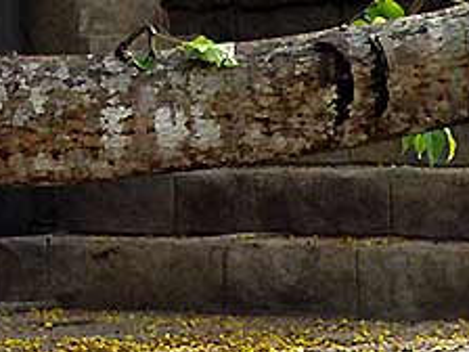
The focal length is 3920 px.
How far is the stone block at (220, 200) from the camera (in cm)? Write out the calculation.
Edges: (175, 203), (255, 203)
Real size ≈ 34.0 cm
Apparent size = 255 - 175 = 80 px
Distance = focal length × real size / apparent size = 3920 × 34.0 / 80 = 1666.0 cm
